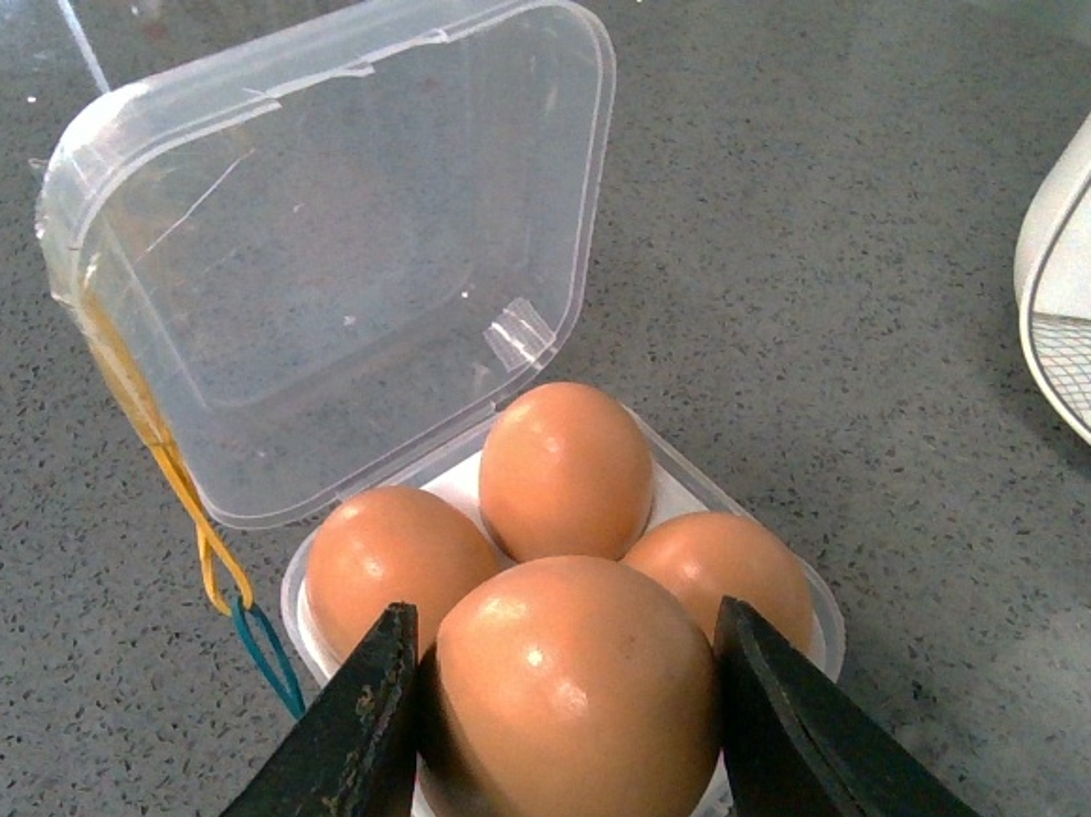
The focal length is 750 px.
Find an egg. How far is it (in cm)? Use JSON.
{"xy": [566, 465], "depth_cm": 16.5}
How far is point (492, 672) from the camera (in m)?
0.088
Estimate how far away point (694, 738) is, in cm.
8.7
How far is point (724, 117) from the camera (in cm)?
35.4
